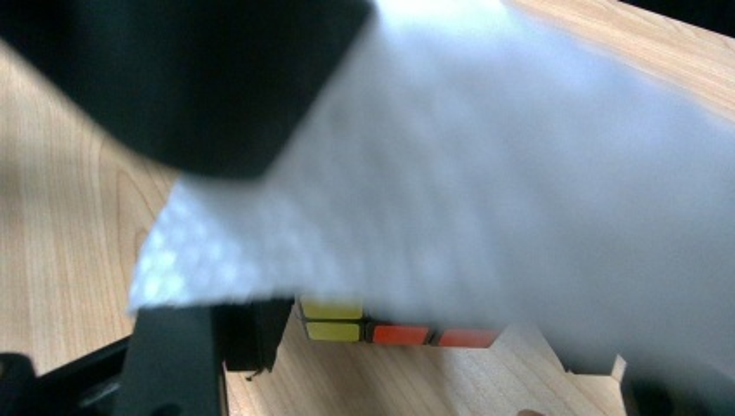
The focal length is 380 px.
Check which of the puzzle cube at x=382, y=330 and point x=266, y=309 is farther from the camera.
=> the puzzle cube at x=382, y=330
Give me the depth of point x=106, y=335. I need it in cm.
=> approx. 14.4 cm
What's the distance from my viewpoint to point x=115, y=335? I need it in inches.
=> approx. 5.7 in
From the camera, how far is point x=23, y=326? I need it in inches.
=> approx. 5.7 in
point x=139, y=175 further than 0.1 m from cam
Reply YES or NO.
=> YES
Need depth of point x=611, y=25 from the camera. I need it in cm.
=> approx. 34.5 cm
